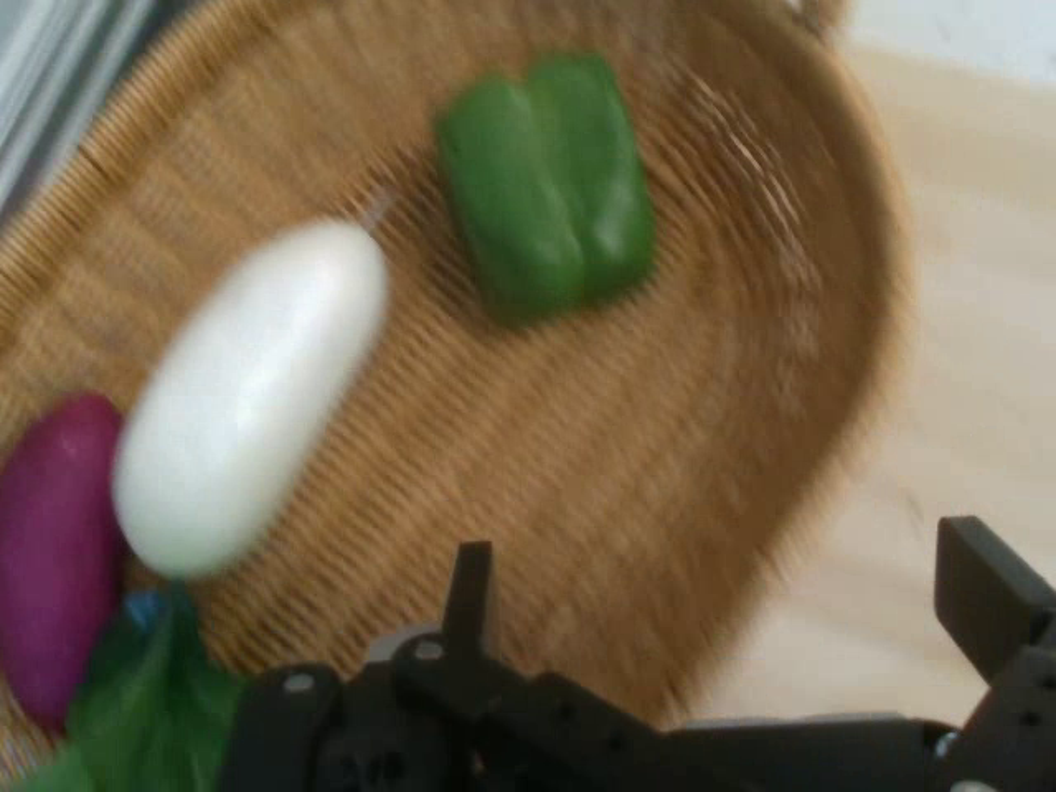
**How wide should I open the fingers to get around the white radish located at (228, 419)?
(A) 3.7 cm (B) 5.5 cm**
B

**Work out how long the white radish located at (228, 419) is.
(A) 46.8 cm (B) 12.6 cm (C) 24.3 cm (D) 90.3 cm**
B

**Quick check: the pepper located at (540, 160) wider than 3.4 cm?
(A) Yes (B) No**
A

